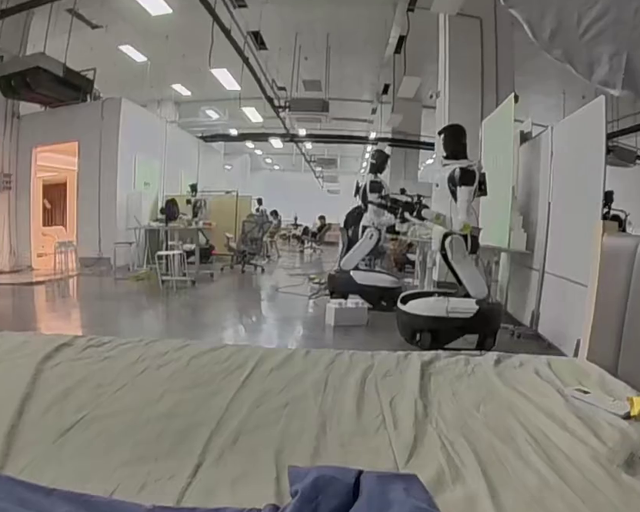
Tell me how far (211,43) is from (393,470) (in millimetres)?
7855

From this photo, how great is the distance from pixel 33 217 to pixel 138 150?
2.15 metres

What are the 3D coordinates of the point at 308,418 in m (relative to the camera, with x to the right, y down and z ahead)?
(-0.018, 0.245, 0.628)

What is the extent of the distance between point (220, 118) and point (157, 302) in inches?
178.31

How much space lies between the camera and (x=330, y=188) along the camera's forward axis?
7.37 meters

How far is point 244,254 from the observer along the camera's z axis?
6.54m

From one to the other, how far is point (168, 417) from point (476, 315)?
2.45m

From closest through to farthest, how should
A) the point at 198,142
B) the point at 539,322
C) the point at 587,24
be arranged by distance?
the point at 587,24
the point at 539,322
the point at 198,142

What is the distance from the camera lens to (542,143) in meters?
3.39

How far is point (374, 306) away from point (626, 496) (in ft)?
11.64

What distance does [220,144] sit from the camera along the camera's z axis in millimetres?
7553

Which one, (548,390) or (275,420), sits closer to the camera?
(275,420)

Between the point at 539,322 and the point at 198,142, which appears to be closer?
the point at 539,322

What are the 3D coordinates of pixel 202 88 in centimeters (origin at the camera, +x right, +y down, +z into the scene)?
(-209.8, -315.2, 761.8)

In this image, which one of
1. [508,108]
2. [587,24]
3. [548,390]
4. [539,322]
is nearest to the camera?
[548,390]

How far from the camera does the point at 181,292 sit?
193.16 inches

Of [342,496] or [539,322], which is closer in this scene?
[342,496]

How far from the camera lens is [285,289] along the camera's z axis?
17.170ft

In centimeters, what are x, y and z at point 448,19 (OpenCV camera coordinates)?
(182.5, -351.5, 571.1)

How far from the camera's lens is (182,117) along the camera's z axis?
25.450 ft

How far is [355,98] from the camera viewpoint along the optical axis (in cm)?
793.7

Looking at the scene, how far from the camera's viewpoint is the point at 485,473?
47.8 centimetres

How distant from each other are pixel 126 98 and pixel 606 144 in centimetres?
756.6
